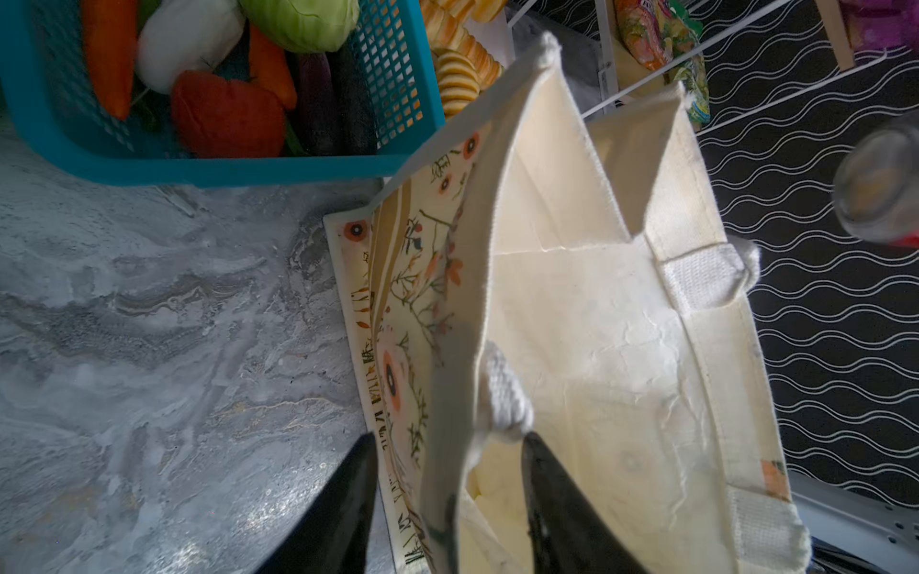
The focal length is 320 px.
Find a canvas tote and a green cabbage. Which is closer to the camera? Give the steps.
Canvas tote: pixel (604, 355), depth ≈ 22.0 cm
Green cabbage: pixel (308, 27), depth ≈ 25.8 cm
Depths: 22.0 < 25.8
Answer: canvas tote
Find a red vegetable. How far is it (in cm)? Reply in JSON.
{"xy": [228, 116], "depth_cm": 23.4}
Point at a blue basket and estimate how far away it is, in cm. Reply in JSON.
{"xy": [100, 148], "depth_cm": 18.6}
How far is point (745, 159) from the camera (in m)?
0.618
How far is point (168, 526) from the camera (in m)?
0.241
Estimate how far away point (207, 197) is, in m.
0.279
